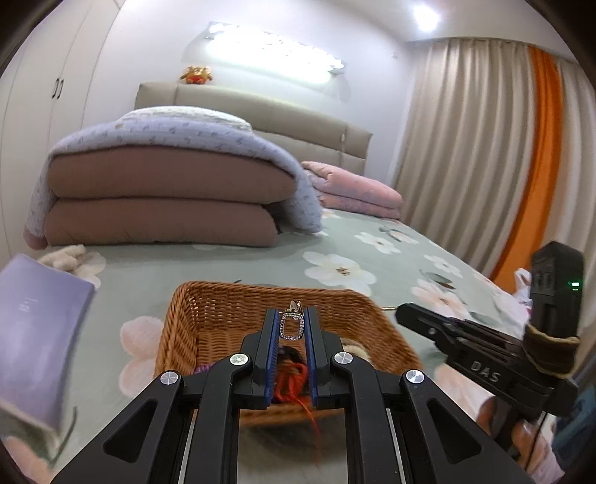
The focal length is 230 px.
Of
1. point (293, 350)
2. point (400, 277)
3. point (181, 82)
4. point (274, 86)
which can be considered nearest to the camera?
point (293, 350)

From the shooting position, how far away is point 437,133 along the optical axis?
5.109 ft

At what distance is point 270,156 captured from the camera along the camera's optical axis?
519 millimetres

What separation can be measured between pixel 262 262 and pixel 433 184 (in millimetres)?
1826

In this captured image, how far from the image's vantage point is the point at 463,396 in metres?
0.244

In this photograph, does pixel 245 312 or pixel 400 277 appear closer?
pixel 245 312

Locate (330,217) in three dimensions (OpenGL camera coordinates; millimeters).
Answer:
(176, 177, -1063)

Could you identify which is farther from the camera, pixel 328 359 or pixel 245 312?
pixel 245 312

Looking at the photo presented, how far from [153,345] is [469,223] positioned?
1.930 metres

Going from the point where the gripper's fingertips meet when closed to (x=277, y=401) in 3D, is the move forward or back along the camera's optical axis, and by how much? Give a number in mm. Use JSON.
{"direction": "forward", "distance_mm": 43}

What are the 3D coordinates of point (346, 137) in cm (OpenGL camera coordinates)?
(44.2, 96.6, -169.1)

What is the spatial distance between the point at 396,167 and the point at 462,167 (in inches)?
31.52

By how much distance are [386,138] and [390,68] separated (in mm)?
809

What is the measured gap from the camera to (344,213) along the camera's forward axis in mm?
1218

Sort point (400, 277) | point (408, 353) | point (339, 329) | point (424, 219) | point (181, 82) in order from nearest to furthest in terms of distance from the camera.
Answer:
1. point (408, 353)
2. point (339, 329)
3. point (400, 277)
4. point (181, 82)
5. point (424, 219)

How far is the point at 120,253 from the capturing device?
0.389 meters

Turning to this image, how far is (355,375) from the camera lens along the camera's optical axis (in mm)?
66

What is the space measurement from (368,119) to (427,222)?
1.105m

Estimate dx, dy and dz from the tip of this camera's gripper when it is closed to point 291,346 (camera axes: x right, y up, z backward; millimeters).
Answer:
(-2, -71, -121)

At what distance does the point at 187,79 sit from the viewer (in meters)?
1.111

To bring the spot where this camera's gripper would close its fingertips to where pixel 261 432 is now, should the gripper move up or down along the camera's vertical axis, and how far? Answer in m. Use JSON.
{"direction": "down", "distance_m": 0.145}

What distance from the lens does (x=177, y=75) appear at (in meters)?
1.101

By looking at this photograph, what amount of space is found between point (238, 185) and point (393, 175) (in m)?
2.128

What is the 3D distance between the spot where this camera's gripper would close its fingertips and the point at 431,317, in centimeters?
11.6

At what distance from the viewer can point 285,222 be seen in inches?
31.83

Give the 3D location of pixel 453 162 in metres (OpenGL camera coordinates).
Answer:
(1.301, 0.753, -1.432)

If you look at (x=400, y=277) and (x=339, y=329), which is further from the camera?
(x=400, y=277)
